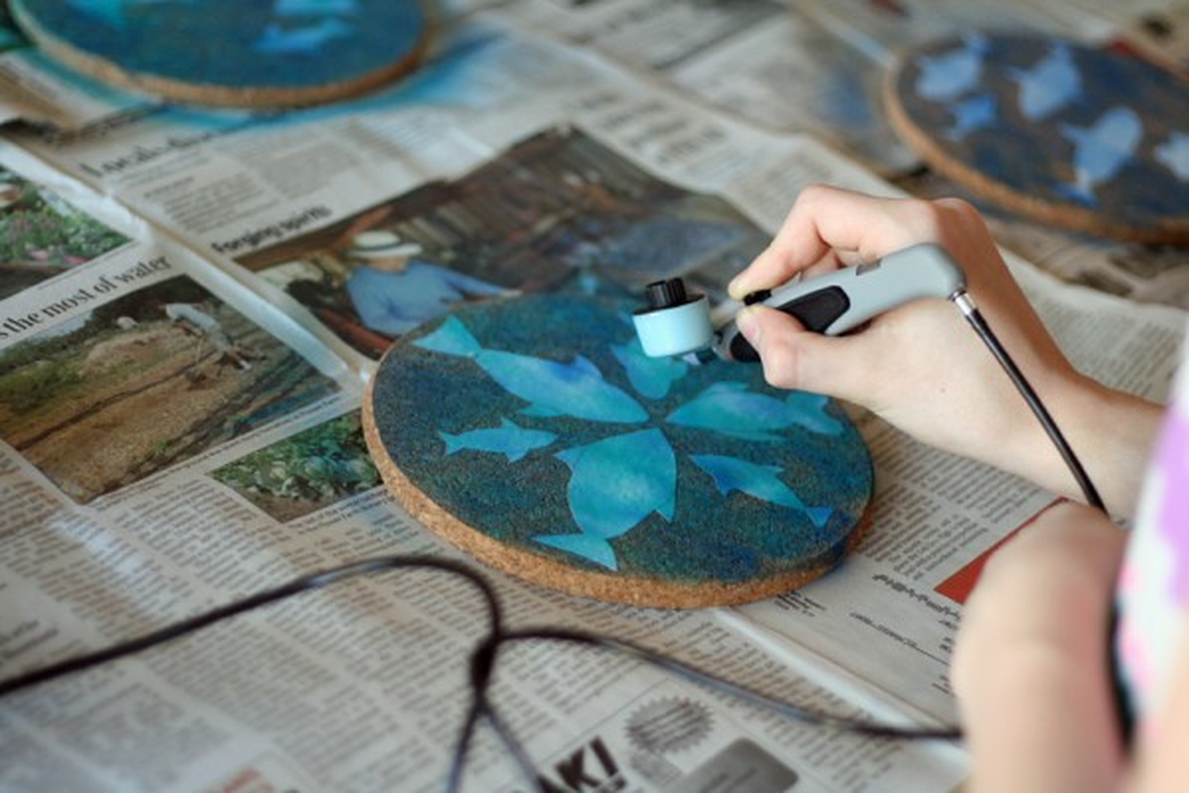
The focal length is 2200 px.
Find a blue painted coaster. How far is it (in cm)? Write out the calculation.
Position in the image: (611, 458)
Edges: (369, 395), (864, 522)
Apparent span = sqrt((864 - 369)^2 + (522 - 395)^2) = 511 px
Actual span: about 18.8 cm
Depth = focal length * actual span / apparent span = 2200 * 18.8 / 511 = 80.9 cm
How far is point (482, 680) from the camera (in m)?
0.727
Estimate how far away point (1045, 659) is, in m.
0.621
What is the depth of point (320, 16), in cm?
106.2
